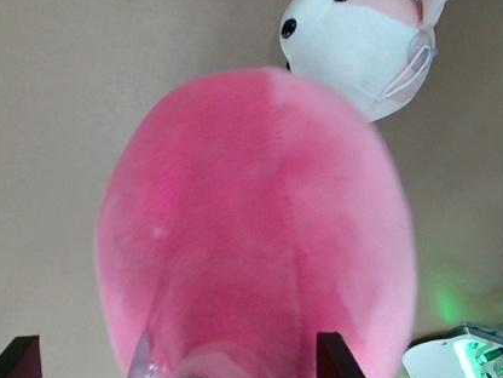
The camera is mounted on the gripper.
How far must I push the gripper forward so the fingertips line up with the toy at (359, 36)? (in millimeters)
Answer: 167
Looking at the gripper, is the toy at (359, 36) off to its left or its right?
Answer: right
